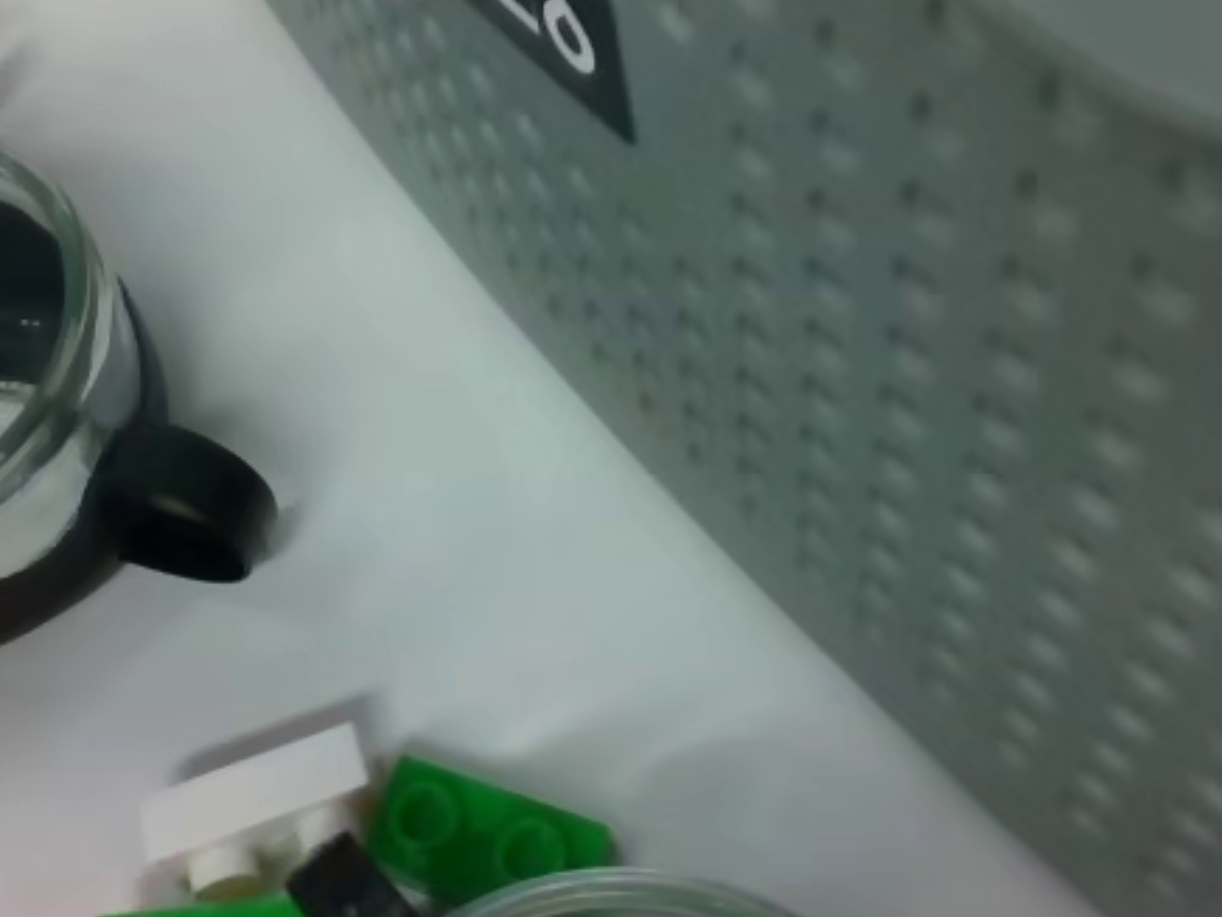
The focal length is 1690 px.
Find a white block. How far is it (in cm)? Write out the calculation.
Pixel: (248, 795)
Edge pixels: (143, 833), (362, 755)
Apparent size = √((362 − 143)² + (833 − 755)²) = 232 px
Real size ≈ 3.1 cm
Distance from the camera = focal length × real size ÷ apparent size = 1690 × 3.1 ÷ 232 = 22.6 cm
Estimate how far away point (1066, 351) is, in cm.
12.8
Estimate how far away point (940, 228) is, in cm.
13.2
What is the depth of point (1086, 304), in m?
0.122
